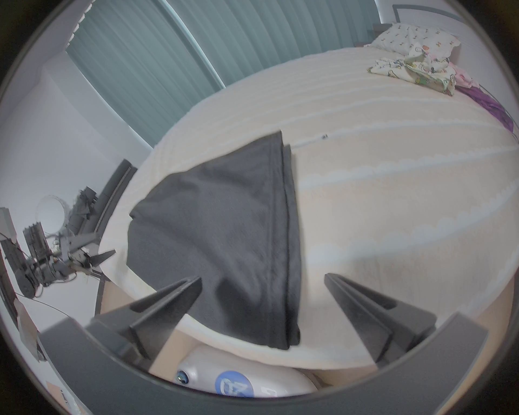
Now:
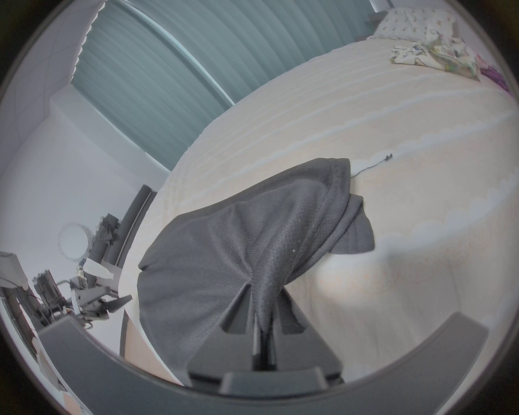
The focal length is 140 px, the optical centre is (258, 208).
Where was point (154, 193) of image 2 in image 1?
[134, 168]
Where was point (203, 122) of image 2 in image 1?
[191, 101]
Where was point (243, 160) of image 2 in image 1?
[227, 135]
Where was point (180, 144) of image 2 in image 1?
[165, 121]
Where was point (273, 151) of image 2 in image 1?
[251, 130]
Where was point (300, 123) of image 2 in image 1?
[275, 111]
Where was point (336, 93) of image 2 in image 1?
[309, 92]
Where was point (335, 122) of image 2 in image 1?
[299, 113]
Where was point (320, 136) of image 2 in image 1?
[286, 122]
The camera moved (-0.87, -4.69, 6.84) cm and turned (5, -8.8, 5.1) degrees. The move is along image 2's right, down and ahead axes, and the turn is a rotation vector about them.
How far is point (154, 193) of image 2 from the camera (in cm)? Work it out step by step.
Match in image 1: (134, 168)
Lens distortion: too large to triangulate
Depth ≈ 179.0 cm
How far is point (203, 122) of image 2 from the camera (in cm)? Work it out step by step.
Match in image 1: (191, 101)
Lens distortion: too large to triangulate
Depth ≈ 144.9 cm
